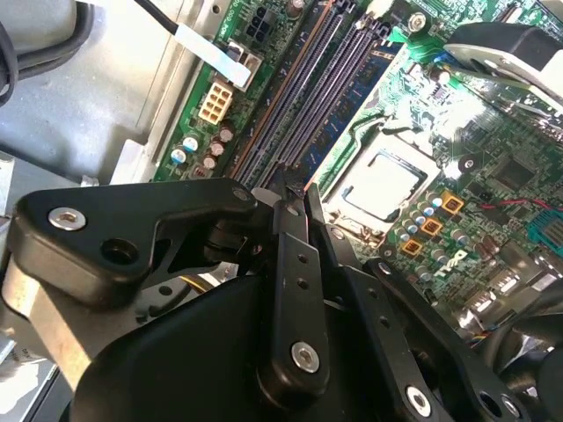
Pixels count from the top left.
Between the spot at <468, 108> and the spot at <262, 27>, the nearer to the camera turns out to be the spot at <262, 27>.
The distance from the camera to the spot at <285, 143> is 19 centimeters.
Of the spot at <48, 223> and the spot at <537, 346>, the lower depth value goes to the spot at <48, 223>.
